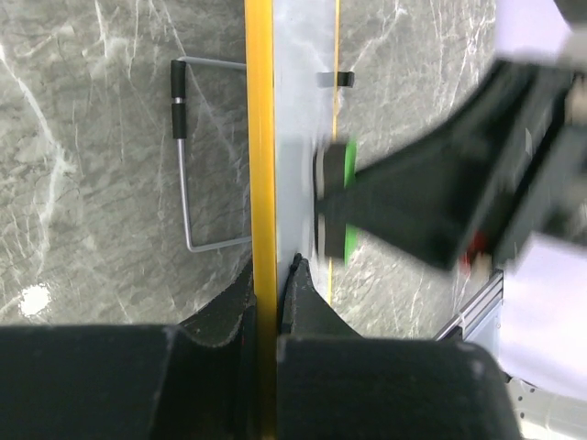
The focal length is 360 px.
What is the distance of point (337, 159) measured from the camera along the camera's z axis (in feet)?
0.63

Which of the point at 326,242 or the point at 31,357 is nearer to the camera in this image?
the point at 31,357

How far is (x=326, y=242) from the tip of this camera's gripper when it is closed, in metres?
0.07

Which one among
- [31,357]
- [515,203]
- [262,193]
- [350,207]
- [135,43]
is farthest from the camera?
[135,43]

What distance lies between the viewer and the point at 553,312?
2.389 ft

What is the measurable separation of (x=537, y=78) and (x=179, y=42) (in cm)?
23.5

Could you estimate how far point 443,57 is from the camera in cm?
48.4

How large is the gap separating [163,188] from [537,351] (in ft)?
2.89

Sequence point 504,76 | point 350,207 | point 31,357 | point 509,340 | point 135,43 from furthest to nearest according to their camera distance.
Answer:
point 509,340
point 135,43
point 350,207
point 504,76
point 31,357

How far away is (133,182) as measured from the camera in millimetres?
265

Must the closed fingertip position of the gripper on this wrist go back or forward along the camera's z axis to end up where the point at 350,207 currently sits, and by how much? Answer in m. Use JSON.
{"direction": "forward", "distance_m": 0.047}

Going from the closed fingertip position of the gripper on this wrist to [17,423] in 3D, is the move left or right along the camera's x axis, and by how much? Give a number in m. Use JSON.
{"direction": "left", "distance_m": 0.017}

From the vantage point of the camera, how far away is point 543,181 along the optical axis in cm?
15.6

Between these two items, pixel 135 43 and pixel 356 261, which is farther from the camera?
pixel 356 261

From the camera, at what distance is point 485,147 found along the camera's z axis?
155 millimetres

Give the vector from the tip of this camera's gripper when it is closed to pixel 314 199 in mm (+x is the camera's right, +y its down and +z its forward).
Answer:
(18, -31, 53)

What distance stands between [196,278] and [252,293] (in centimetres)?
22.7

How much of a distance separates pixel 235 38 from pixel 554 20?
541 millimetres

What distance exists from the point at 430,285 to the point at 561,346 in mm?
408

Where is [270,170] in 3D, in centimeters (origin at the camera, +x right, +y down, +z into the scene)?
(-0.6, -1.4, 9.6)

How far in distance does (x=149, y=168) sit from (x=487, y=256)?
0.23 meters

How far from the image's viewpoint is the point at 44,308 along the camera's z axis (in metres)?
0.24

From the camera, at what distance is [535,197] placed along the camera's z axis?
0.16m

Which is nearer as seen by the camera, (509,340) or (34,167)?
(34,167)

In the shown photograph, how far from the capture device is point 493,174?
156 millimetres

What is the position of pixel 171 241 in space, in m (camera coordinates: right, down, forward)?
(-0.098, 0.016, 0.292)

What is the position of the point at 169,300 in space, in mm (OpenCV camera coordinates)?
(-103, 65, 301)
